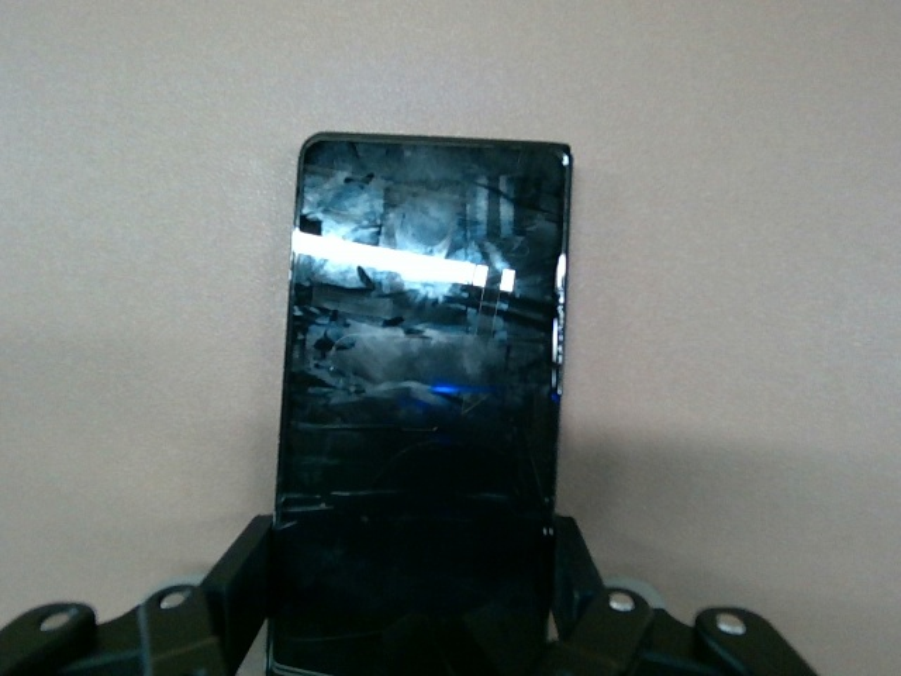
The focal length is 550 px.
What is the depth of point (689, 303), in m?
0.150
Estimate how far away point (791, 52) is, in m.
0.150
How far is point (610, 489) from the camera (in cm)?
15.0
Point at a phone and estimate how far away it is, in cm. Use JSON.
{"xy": [414, 531], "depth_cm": 13.8}
